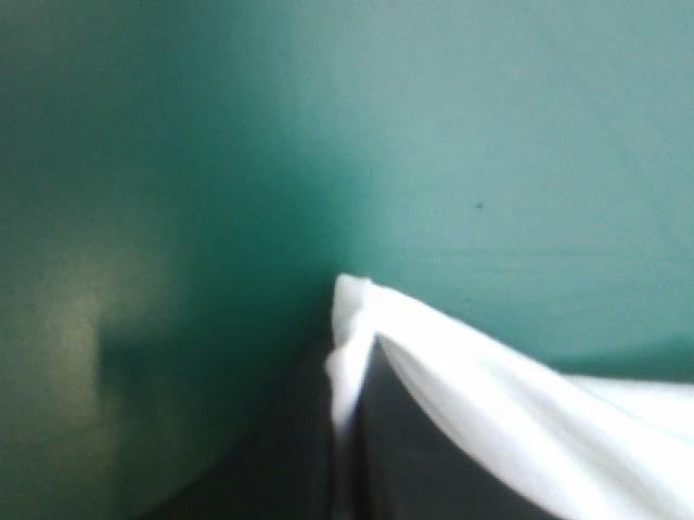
From the lens, the cloth at pixel column 455, row 369 is about 121 millimetres away.
The distance from the camera to the point at column 23, row 33 is 113 millimetres.
The distance separating the point at column 146, row 183 and the cloth at pixel column 455, row 369 is roughly 80 millimetres.
The depth of the point at column 332, row 300 is 122 millimetres.
From the lens, the point at column 585, row 233 is about 124 millimetres away.
From the lens, the point at column 292, row 96 is about 117 millimetres away.
